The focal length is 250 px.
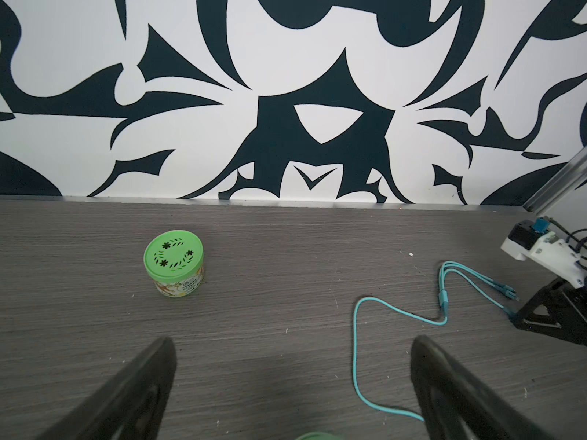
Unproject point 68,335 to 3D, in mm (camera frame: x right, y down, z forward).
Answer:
(-251, 121, 273)

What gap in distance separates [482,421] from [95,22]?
43.0 cm

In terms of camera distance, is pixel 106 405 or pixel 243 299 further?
pixel 243 299

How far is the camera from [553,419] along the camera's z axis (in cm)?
31.8

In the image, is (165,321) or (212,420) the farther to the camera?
(165,321)

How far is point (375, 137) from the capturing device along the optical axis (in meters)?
0.45

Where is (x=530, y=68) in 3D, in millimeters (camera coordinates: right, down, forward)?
(390, -234, 404)

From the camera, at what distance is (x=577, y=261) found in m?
0.32

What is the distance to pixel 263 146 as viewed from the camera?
1.374ft

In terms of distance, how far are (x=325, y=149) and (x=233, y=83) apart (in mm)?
187

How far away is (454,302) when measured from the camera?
404 millimetres

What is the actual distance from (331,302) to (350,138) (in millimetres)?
264

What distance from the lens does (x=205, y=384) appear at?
0.27 meters

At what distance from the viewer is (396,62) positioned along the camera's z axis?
36.2 centimetres

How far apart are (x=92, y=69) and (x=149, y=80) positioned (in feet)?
0.21

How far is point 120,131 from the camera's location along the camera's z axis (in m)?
0.36

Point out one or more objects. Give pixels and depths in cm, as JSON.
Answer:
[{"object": "small green jar", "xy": [173, 266], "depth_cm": 29.6}]

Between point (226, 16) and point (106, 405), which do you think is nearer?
point (106, 405)
